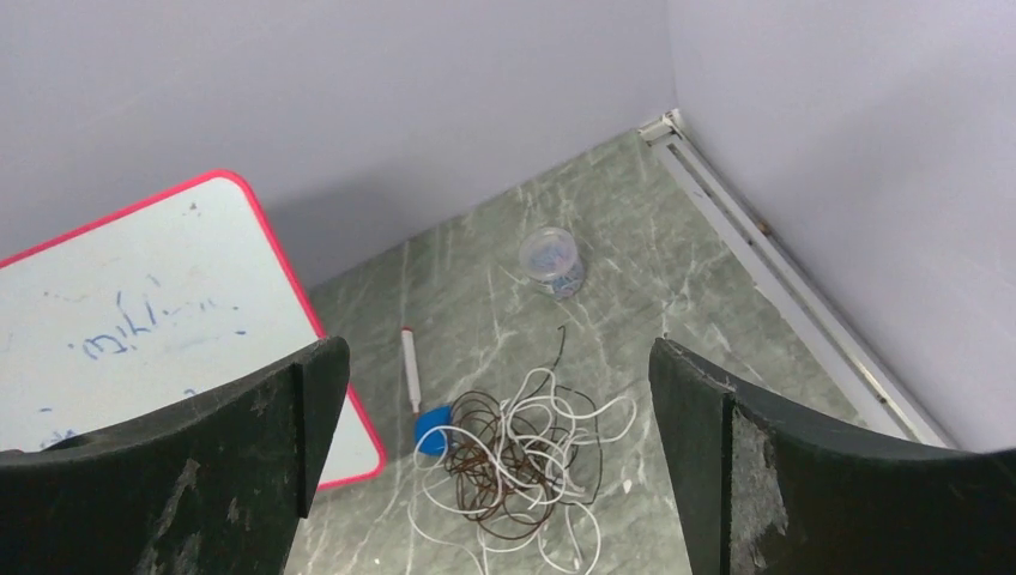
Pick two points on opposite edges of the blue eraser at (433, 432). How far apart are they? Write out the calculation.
True span ≈ 4.3 cm
Edge pixels: (433, 410), (433, 455)
Span in the image = 455 - 410 = 45 px
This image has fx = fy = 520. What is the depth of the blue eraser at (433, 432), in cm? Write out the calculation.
Depth = focal length × true span / span in the image = 520 × 4.3 / 45 = 49.7 cm
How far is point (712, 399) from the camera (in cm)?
10.0
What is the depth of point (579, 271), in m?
0.545
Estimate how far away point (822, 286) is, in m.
0.501
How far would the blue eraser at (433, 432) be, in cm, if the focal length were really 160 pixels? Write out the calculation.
Depth = focal length × true span / span in the image = 160 × 4.3 / 45 = 15.3 cm
